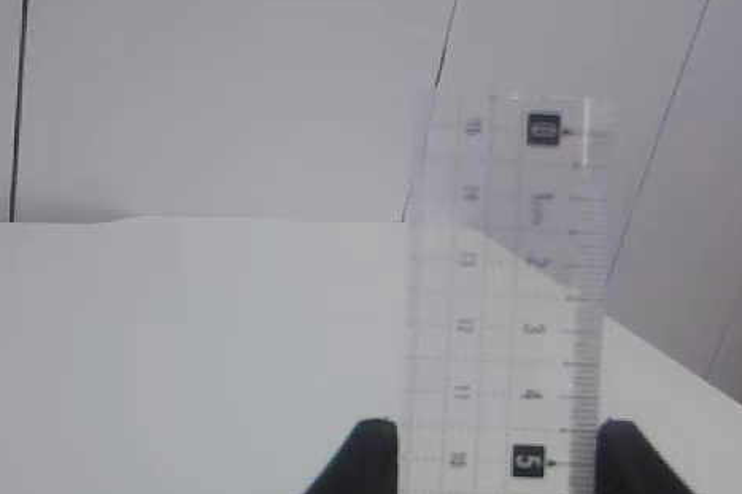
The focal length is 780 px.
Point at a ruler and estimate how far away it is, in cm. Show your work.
Pixel: (504, 394)
Endpoints: (407, 381), (596, 390)
Apparent size = sqrt((596 - 407)**2 + (390 - 381)**2) = 189 px
Physical size ~ 2.8 cm
Distance from the camera = focal length * physical size / apparent size = 780 * 2.8 / 189 = 11.6 cm
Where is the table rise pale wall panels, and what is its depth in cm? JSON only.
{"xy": [210, 59], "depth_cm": 72.0}
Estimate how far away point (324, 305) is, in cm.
66.4
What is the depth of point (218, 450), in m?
0.46
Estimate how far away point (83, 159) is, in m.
0.70
